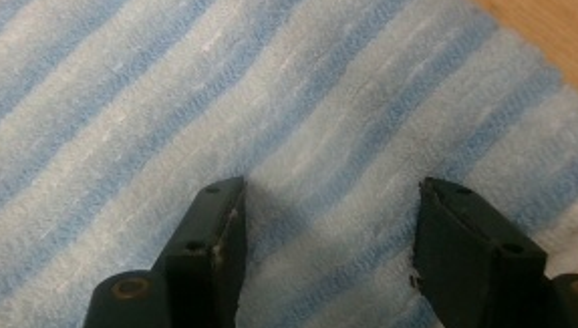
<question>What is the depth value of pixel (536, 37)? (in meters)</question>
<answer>0.120 meters</answer>
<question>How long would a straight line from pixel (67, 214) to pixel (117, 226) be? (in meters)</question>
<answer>0.019 meters</answer>
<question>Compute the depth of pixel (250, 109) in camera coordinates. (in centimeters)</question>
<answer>11.0 centimeters</answer>
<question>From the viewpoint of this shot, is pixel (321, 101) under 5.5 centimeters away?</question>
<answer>no</answer>
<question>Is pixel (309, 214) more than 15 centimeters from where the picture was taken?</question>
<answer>no</answer>
